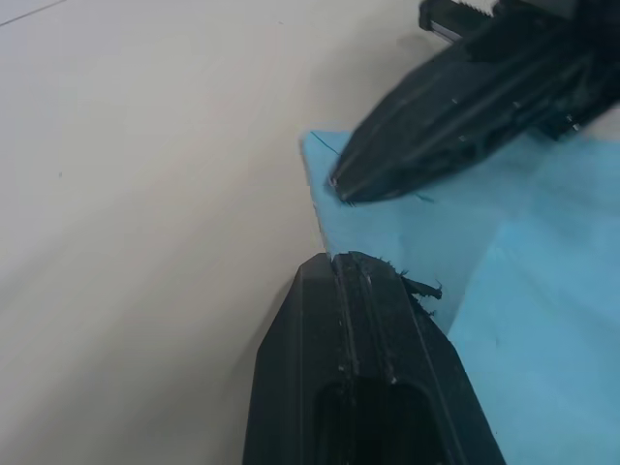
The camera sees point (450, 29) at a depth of five inches.
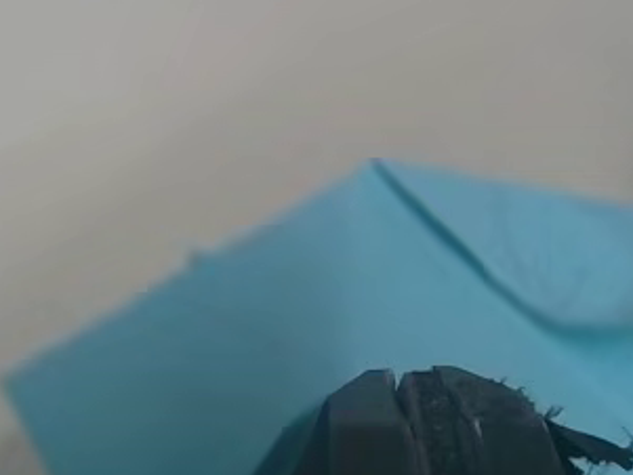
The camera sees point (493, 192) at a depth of six inches.
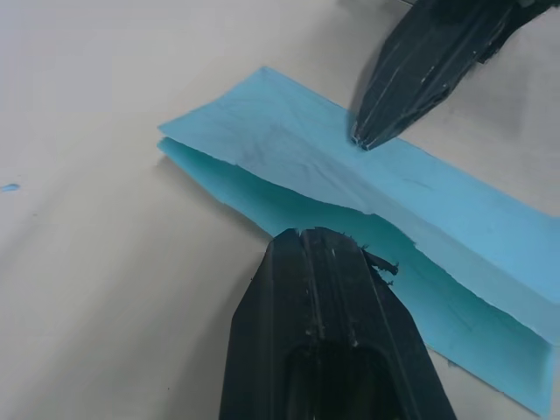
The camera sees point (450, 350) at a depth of three inches.
